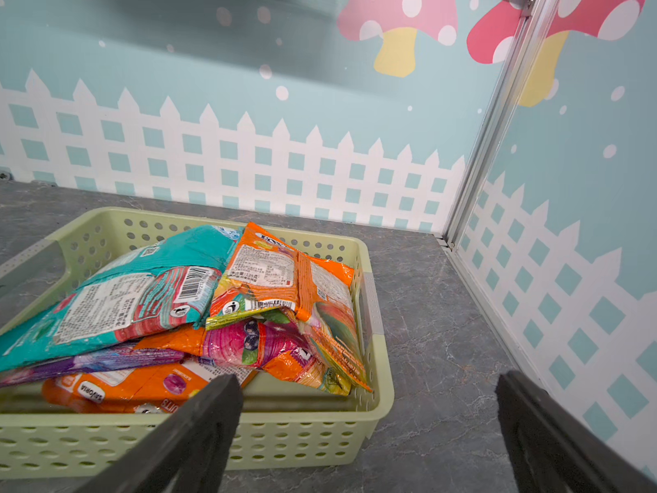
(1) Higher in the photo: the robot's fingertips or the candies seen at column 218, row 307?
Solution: The candies seen at column 218, row 307.
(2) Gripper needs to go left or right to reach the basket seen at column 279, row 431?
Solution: Left.
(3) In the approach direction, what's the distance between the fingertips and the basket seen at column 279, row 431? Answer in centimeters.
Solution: About 4.6 centimeters.
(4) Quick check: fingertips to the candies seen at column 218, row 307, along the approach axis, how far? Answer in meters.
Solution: About 0.087 meters.
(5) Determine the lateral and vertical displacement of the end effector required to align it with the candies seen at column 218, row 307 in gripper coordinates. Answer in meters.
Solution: Left 0.105 meters and down 0.035 meters.
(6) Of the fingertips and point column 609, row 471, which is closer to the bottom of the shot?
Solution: Point column 609, row 471.
